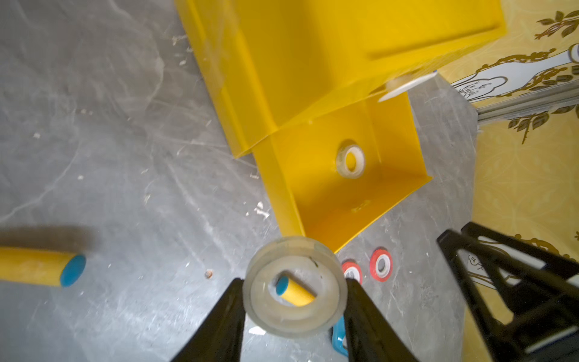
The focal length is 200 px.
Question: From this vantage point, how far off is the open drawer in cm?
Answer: 25.2

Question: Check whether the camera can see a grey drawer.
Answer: no

